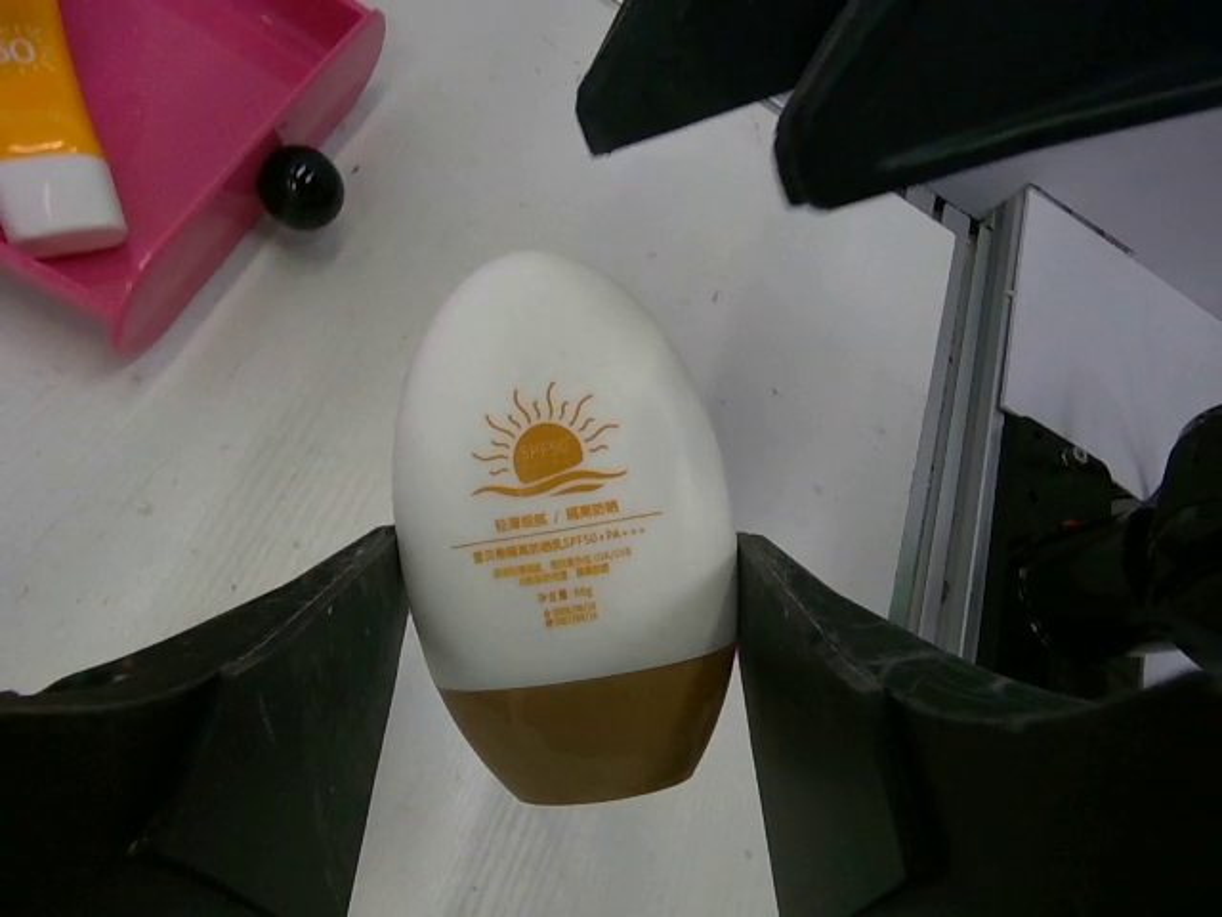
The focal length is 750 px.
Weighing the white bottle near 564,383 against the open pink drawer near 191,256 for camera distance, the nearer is the white bottle.
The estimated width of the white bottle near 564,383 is 5.7 centimetres.
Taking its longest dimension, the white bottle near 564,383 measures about 9.9 centimetres.
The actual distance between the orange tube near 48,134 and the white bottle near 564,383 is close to 23.3 centimetres.
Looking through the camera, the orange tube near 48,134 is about 24.4 centimetres away.
